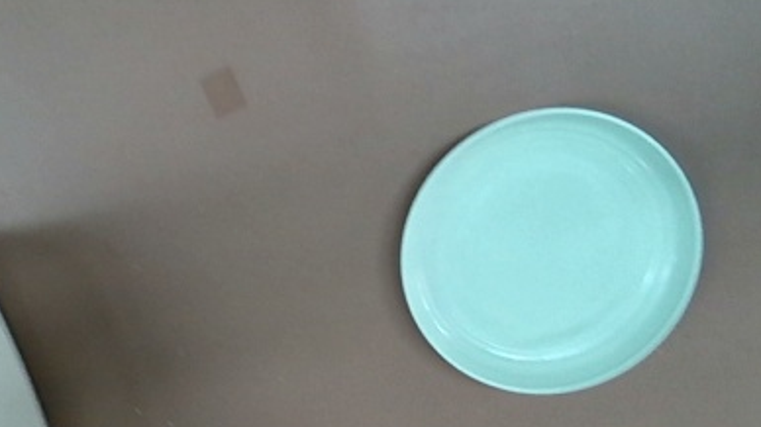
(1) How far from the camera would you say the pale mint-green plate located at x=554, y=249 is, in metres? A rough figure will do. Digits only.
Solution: 0.53
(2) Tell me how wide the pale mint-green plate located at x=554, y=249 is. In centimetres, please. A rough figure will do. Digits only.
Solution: 20
